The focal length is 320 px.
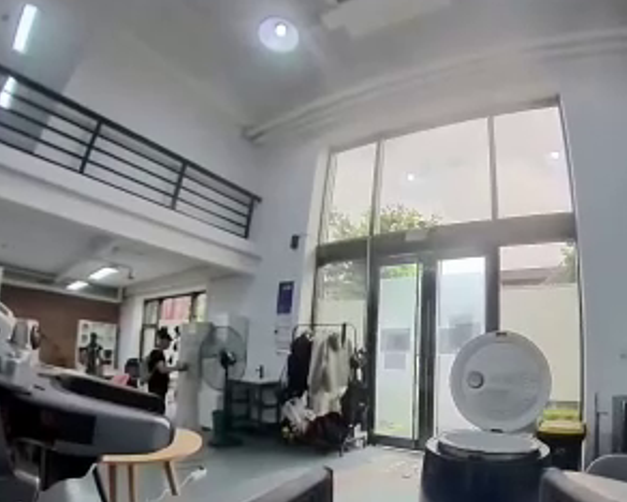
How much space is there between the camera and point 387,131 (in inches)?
224.99

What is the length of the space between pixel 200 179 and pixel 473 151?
182.54 inches

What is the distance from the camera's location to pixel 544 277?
328.8 cm

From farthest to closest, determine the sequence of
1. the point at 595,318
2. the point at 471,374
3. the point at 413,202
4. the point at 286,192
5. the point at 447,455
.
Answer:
the point at 286,192 → the point at 413,202 → the point at 595,318 → the point at 471,374 → the point at 447,455

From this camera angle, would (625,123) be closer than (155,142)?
Yes

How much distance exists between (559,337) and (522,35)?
4370mm

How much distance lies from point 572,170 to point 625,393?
110.37 inches

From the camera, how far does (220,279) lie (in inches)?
278.83

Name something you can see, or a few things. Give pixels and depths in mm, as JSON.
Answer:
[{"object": "cooker", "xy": [484, 496], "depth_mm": 448}]

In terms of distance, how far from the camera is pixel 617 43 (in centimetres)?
289.5

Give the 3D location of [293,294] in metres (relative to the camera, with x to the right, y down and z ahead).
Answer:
(-0.352, 0.722, 5.576)

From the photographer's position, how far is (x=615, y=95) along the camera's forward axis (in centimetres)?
305.4

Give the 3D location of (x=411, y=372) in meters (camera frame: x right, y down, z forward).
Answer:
(1.288, 1.670, 4.141)

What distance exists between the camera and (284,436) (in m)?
4.55

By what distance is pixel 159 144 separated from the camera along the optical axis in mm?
5635

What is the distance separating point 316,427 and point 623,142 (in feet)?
18.66

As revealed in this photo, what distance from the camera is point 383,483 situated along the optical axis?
2.64 m
